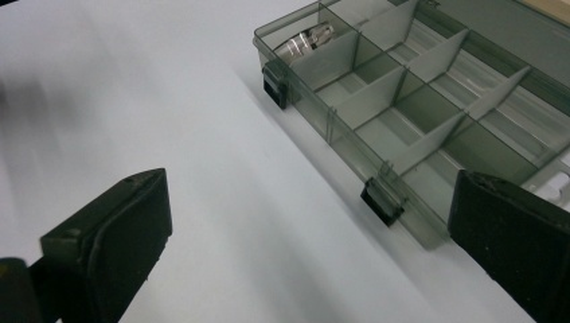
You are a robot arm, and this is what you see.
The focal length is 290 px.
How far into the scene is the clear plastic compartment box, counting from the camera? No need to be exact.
Roughly 21 cm.
